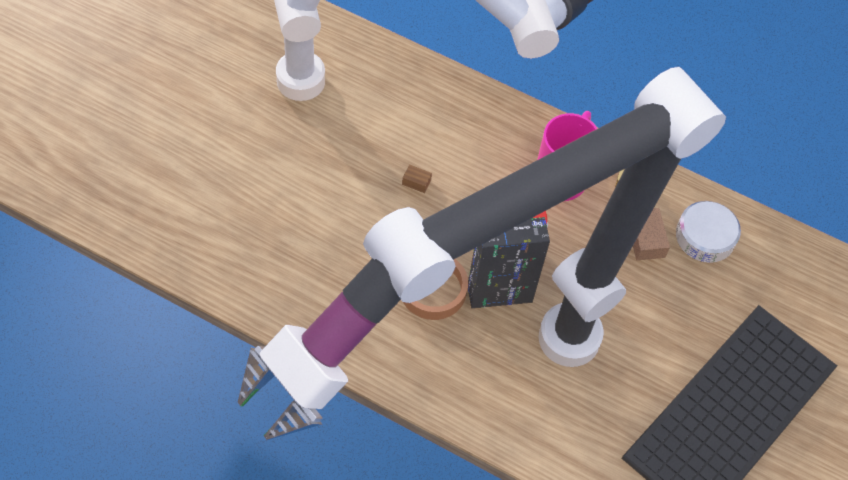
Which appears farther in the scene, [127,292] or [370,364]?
[127,292]

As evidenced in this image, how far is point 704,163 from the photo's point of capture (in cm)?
298.1

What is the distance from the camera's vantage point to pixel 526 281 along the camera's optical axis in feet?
5.38

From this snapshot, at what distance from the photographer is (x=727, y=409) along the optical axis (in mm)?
1618

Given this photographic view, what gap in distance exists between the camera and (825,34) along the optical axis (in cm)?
320.1

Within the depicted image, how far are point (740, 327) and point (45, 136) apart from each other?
1.01m

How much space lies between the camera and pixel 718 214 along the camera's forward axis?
5.723 ft

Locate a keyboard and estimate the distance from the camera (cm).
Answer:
(733, 405), 162.1 cm

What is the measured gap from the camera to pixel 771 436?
5.268 ft

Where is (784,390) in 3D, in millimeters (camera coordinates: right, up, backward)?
(473, -197, -1637)

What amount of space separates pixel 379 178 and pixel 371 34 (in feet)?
0.86

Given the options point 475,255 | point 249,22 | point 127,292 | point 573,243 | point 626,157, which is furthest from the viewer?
point 127,292

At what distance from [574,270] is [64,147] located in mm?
765

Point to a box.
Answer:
(652,239)

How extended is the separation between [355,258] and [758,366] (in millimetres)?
559

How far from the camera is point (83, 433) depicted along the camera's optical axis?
256.3 cm

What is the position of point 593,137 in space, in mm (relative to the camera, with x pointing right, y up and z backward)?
(168, 101, -1233)

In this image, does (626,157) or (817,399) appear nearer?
(626,157)

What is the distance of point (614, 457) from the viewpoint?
1595mm
